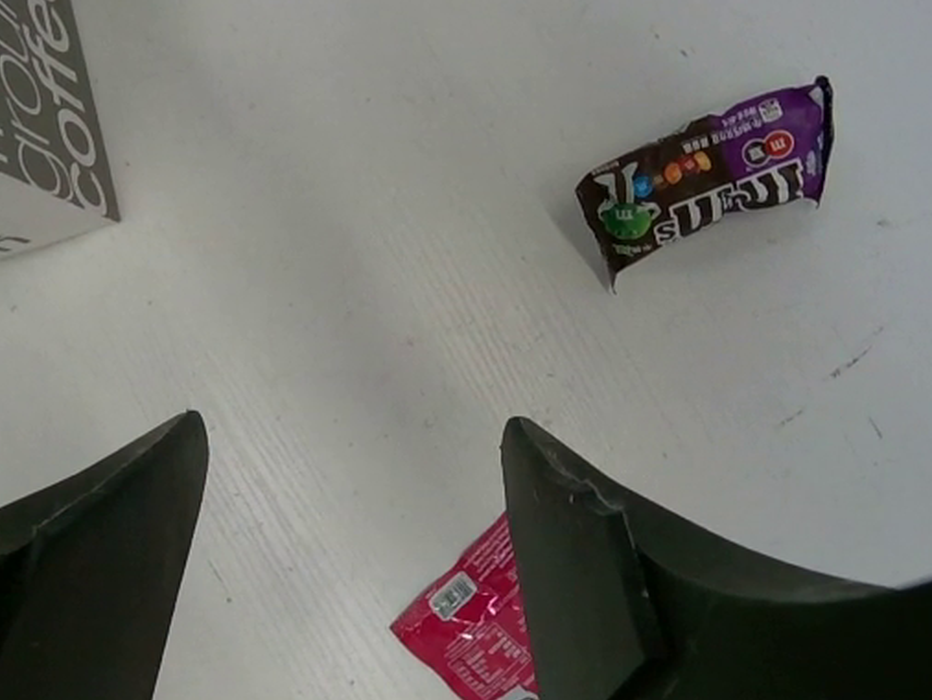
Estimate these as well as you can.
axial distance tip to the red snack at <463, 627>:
3.5 centimetres.
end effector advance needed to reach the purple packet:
18.6 centimetres.
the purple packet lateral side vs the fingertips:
Right.
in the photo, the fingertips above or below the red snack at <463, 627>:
Above.
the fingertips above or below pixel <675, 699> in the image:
Above.
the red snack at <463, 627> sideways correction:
Right by 4.4 centimetres.
